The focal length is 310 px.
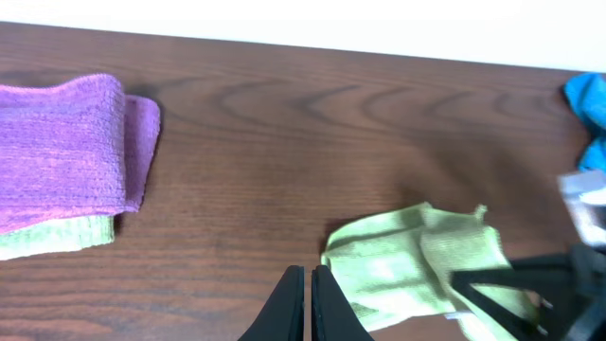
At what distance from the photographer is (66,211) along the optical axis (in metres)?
0.24

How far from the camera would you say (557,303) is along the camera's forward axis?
0.20 metres

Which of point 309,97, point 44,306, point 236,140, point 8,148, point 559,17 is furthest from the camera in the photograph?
point 559,17

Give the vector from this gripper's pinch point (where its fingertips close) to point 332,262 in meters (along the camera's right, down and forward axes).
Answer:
(0.029, 0.060, 0.220)

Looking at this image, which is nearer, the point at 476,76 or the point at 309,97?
the point at 309,97

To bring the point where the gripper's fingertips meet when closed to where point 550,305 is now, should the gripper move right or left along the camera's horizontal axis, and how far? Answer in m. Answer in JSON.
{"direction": "right", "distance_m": 0.165}

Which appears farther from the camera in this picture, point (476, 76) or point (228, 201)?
point (476, 76)

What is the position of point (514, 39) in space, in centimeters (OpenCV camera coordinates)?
(36.0, -22.6, 52.3)

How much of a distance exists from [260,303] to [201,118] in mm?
224

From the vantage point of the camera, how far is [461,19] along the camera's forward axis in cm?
47.5

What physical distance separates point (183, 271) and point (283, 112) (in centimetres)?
22.4

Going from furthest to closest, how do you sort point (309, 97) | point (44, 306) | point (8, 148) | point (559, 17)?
point (559, 17) → point (309, 97) → point (44, 306) → point (8, 148)

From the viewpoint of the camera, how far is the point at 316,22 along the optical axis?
449mm

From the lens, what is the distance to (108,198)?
0.838 ft

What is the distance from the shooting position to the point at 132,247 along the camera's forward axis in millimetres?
306

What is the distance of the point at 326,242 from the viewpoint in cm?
35.3

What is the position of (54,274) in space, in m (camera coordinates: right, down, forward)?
(-0.234, 0.096, 0.283)

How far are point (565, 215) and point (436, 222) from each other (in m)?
0.30

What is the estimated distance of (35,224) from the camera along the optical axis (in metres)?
0.24

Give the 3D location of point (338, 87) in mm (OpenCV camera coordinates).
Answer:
(47, -119, 441)

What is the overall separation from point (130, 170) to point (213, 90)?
0.14m

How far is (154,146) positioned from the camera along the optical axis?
0.35m

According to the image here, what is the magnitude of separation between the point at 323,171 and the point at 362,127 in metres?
0.09

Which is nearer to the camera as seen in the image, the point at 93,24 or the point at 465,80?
the point at 93,24

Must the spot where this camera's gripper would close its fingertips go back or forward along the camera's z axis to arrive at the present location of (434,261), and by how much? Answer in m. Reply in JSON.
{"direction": "forward", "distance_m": 0.179}

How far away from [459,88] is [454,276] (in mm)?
354

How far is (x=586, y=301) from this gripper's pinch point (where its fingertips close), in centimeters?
20.3
